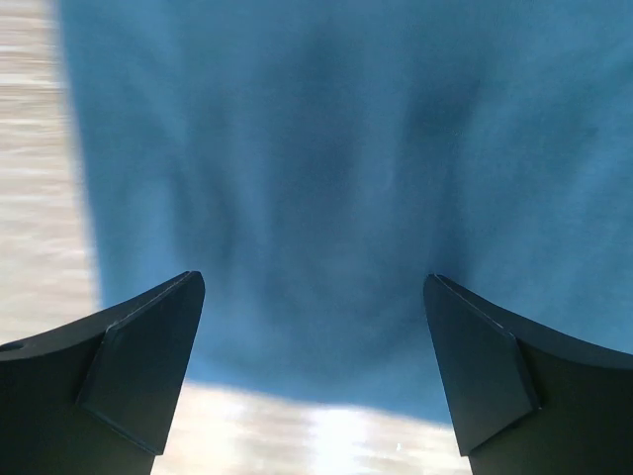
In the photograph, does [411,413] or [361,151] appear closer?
[361,151]

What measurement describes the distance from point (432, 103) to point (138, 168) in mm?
129

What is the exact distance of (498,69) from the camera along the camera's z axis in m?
0.141

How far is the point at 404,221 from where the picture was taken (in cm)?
16.5

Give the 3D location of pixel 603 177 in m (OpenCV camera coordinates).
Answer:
(0.112, -0.023, 0.150)

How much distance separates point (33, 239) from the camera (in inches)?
8.32

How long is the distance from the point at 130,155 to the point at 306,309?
10.8 cm

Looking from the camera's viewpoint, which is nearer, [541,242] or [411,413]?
[541,242]

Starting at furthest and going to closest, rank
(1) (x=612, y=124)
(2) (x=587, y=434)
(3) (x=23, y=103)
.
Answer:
(3) (x=23, y=103)
(1) (x=612, y=124)
(2) (x=587, y=434)

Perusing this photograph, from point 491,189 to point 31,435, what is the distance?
15.9cm

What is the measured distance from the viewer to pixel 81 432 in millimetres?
76

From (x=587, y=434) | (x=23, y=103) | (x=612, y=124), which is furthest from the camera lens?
(x=23, y=103)

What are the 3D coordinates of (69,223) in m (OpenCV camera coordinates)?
(-0.132, -0.007, 0.204)

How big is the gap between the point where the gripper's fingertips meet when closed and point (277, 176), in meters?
0.049

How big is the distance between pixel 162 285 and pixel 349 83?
3.87 inches

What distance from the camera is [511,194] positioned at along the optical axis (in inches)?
6.17

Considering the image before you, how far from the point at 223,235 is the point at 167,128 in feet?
0.173

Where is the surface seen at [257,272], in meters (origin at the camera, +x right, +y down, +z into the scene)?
(-0.029, 0.017, 0.187)

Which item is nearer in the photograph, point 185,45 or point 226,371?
point 185,45

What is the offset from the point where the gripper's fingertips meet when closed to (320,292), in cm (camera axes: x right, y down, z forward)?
(0.4, 0.9, 3.7)

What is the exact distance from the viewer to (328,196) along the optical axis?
0.547 feet

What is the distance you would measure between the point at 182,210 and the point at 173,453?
18.1 centimetres

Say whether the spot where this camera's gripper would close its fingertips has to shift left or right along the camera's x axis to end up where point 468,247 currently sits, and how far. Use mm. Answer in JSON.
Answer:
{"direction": "right", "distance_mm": 65}

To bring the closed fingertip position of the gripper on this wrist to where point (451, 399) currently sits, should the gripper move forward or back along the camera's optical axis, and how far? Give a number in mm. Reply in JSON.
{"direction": "back", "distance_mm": 28}

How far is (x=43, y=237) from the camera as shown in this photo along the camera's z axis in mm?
209

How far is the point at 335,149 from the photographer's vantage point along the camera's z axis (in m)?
0.157

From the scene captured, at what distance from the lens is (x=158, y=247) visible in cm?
18.7
